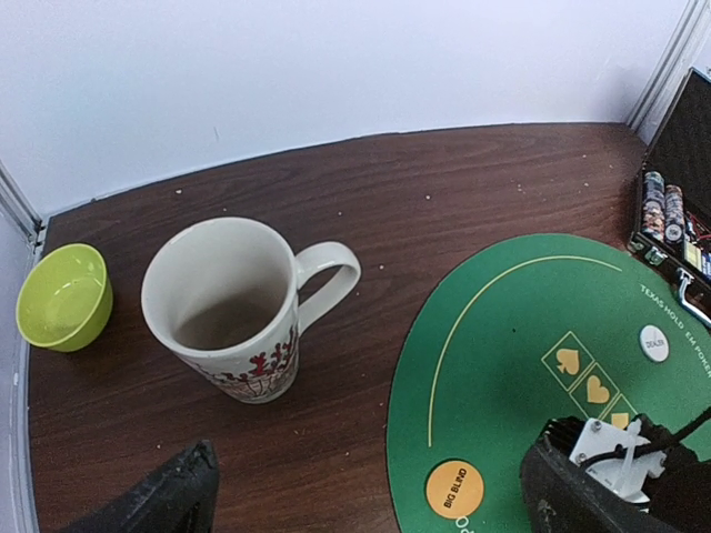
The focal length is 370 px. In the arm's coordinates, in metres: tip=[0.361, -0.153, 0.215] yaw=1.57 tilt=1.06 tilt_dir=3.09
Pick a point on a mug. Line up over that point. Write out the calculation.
Mug: at (223, 282)
Going straight down, the gripper lands at: (347, 495)
Error right in the image ~ -0.095 m
Error up in the image ~ 0.132 m
Image right, in the arm's axes = (cos(yaw), sin(yaw)) = (cos(1.57), sin(1.57)) = (0.001, 1.000)
Image up, in the arm's axes = (-sin(yaw), cos(yaw)) = (-1.000, 0.001)
Move = error right * image right + error up * image up = -0.095 * (0.001, 1.000) + 0.132 * (-1.000, 0.001) = (-0.132, -0.095) m
New position = tip + move = (0.361, -0.153) + (-0.132, -0.095) = (0.229, -0.248) m
Length of the move = sqrt((-0.132)**2 + (-0.095)**2) = 0.163 m
Lined up before moving (within 0.02 m)? 0.163 >= 0.02, so no
